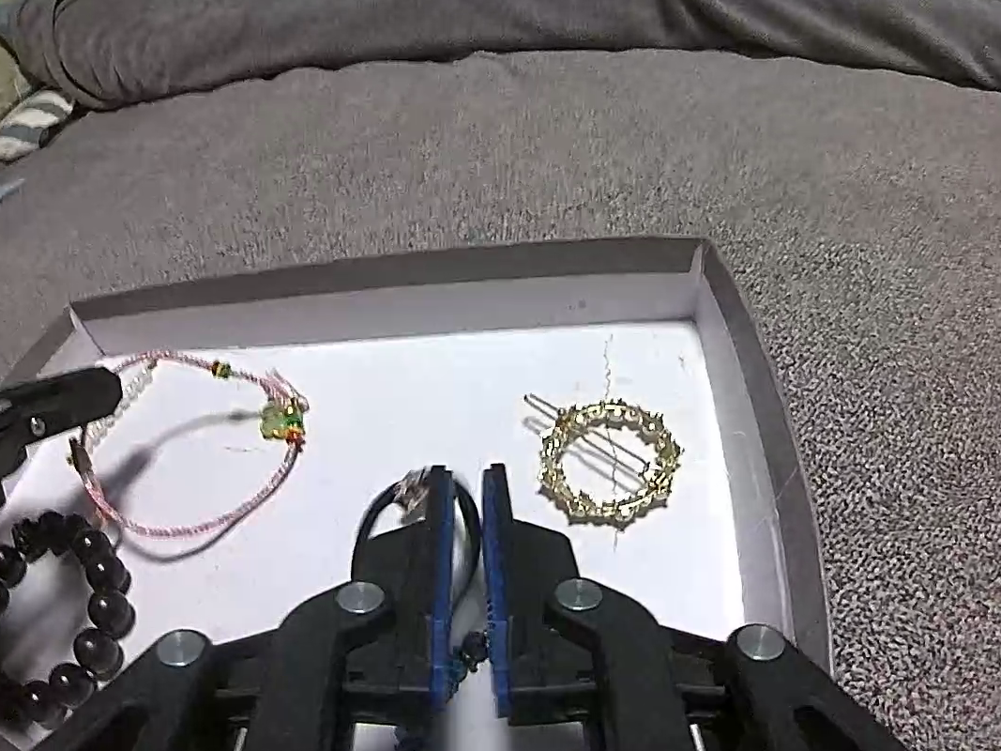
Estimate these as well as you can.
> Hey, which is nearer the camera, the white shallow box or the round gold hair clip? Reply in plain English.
Pretty sure it's the round gold hair clip.
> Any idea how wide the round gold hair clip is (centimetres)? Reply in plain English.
Close to 4.0 centimetres.
